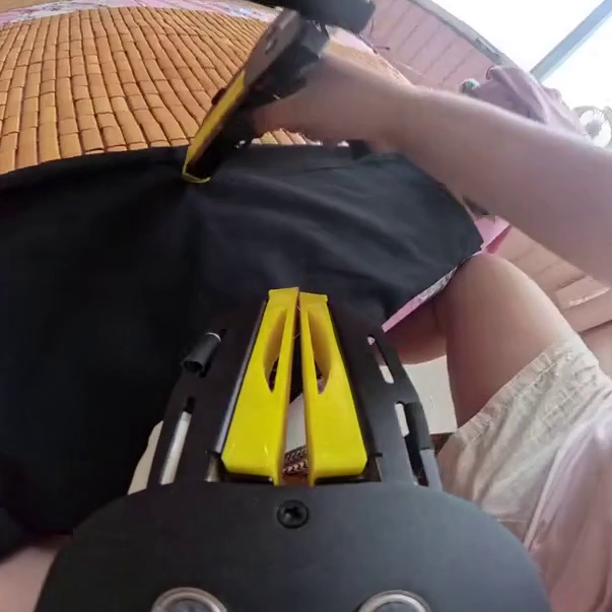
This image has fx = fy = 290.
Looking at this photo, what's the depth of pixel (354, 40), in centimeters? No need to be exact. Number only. 95
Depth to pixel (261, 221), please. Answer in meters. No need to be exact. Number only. 0.27
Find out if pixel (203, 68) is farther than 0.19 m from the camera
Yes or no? yes
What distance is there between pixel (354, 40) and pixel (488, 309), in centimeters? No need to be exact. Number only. 136
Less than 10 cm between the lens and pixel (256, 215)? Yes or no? no
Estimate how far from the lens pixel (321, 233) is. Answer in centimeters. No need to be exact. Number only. 30
